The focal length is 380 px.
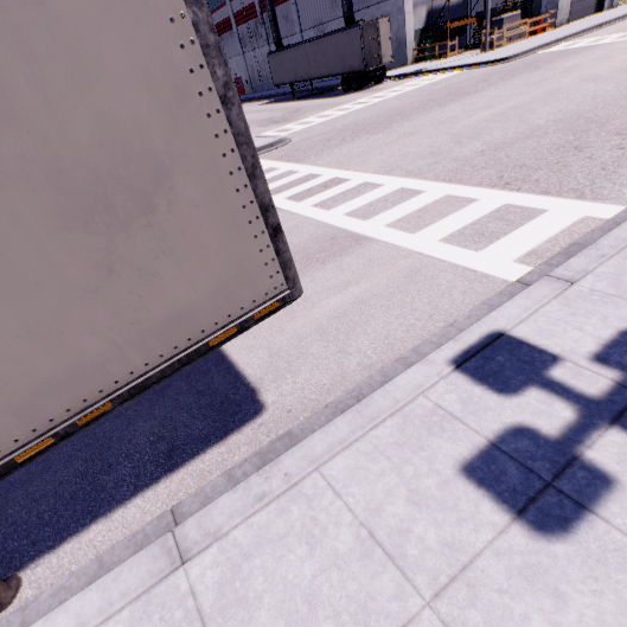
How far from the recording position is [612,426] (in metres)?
3.01

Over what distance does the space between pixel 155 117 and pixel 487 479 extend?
3.36m

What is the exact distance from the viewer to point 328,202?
393 inches

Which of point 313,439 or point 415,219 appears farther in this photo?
point 415,219

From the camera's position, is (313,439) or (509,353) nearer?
(313,439)

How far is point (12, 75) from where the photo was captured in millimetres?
1915

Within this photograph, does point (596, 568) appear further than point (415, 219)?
No

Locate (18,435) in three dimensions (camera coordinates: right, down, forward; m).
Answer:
(-2.01, 0.83, 2.48)

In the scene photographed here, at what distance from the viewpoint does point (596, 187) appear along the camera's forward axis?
23.8 feet

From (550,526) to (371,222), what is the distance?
6664 mm

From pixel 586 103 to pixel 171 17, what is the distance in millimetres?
14473

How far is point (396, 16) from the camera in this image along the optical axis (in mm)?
33986

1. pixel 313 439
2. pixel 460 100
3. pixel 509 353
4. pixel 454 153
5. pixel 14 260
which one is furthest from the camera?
pixel 460 100

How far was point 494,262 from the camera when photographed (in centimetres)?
588

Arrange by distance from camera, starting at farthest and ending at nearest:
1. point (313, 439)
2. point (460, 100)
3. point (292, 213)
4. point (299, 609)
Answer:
point (460, 100)
point (292, 213)
point (313, 439)
point (299, 609)

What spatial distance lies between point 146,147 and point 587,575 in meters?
3.71

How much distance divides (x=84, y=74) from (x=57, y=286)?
1184 mm

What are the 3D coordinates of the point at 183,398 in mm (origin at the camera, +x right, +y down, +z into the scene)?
(-1676, 1103, 4756)

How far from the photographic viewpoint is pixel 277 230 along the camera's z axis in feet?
9.95

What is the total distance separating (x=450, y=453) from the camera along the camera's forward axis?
308 cm

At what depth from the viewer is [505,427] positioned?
3187 mm

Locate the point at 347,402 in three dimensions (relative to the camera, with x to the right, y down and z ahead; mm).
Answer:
(365, 966, 4037)

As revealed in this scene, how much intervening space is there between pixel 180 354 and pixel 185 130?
1.56 meters
